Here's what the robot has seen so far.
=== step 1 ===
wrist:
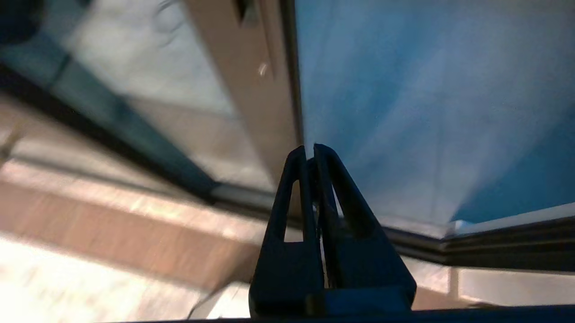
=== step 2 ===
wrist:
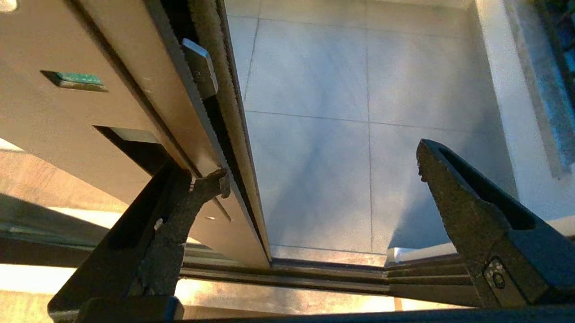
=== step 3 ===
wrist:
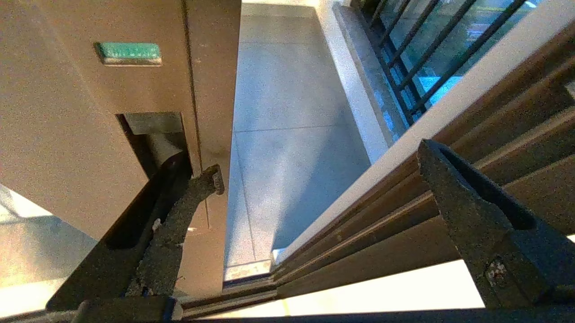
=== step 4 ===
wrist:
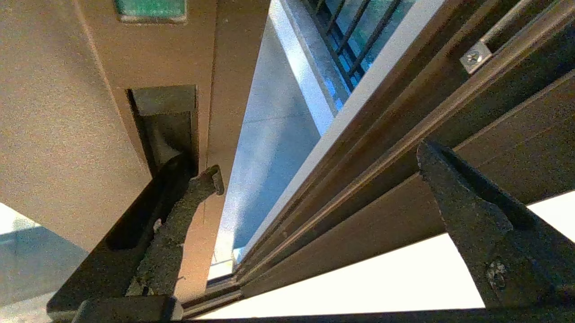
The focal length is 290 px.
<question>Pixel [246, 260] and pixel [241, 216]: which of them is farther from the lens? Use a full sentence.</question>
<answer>Of pixel [246, 260] and pixel [241, 216], the camera is farther from pixel [241, 216].</answer>
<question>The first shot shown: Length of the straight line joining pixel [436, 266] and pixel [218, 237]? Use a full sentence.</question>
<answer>Measured in 3D, the distance from pixel [436, 266] to pixel [218, 237] is 0.90 m.</answer>
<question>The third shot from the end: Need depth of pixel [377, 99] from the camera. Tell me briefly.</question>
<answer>The range from the camera to pixel [377, 99] is 1.44 m.</answer>
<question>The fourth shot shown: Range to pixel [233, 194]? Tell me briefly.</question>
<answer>The camera is separated from pixel [233, 194] by 1.26 m.</answer>
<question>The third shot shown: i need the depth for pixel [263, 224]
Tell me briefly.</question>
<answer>The scene depth at pixel [263, 224] is 1.24 m.</answer>
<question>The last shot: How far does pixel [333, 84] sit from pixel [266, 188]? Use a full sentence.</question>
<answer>The vector from pixel [266, 188] to pixel [333, 84] has a length of 0.57 m.</answer>
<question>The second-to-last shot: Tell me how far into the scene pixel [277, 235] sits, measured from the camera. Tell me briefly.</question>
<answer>Measured from the camera, pixel [277, 235] is 1.23 m away.</answer>
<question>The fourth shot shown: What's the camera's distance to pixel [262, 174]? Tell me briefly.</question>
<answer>From the lens, pixel [262, 174] is about 1.34 m away.</answer>
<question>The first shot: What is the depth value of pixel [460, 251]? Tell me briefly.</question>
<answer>In camera coordinates, pixel [460, 251] has a depth of 1.03 m.</answer>
